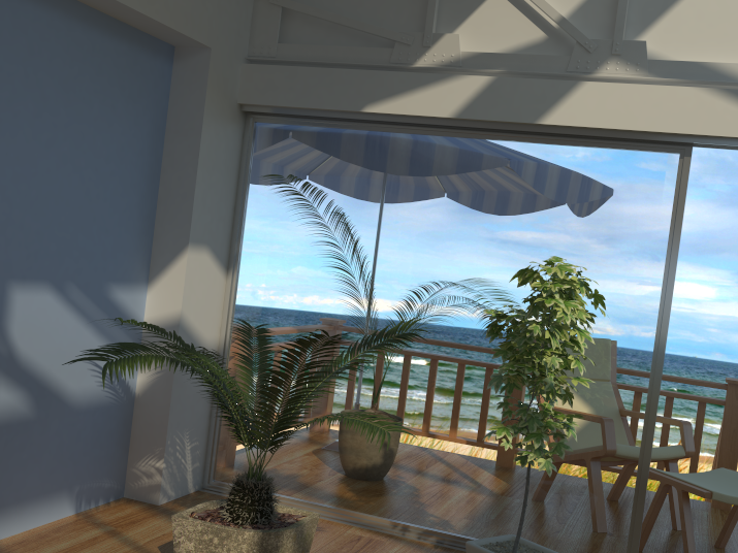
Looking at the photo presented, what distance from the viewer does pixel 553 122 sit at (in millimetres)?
4088

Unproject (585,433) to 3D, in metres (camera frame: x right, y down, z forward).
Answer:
(0.98, 0.71, 4.13)

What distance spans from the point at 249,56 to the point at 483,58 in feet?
4.00

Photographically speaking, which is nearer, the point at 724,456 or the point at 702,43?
the point at 702,43

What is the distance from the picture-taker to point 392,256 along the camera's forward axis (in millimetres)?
4470

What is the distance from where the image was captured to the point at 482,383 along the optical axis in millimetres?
4301

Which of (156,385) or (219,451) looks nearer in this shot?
(156,385)

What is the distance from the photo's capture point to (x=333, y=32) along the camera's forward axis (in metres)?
4.58

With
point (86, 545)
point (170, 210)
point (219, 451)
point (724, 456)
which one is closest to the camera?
point (86, 545)

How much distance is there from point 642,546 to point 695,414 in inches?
234

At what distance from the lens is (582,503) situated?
413cm

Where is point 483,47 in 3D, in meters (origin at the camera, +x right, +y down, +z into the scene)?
(0.54, -1.07, 4.31)

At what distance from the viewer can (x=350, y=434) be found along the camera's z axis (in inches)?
178

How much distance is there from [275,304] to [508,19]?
1804mm

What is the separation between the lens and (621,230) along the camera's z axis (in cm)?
409

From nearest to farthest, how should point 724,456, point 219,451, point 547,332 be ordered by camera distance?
point 547,332, point 219,451, point 724,456

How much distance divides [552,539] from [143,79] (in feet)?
9.26

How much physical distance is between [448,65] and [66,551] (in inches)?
106

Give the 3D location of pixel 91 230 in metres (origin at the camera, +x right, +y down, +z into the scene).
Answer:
(-1.21, -0.20, 4.01)

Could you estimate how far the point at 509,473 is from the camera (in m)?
4.25

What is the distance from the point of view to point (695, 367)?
1009 cm

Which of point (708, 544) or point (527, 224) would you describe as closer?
point (527, 224)

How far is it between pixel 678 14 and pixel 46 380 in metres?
3.14
